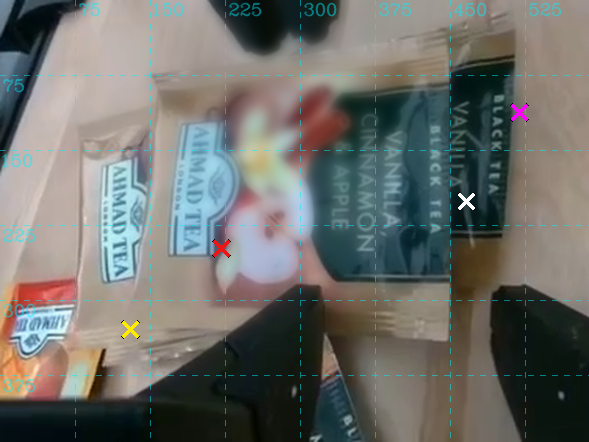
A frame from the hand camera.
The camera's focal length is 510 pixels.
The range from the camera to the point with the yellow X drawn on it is 14.0 cm.
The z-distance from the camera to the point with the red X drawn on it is 12.8 cm.
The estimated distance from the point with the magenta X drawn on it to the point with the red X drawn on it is 7.6 cm.
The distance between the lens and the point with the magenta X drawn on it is 10.1 cm.
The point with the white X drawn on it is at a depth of 9.9 cm.
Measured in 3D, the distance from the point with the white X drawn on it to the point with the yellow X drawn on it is 9.3 cm.
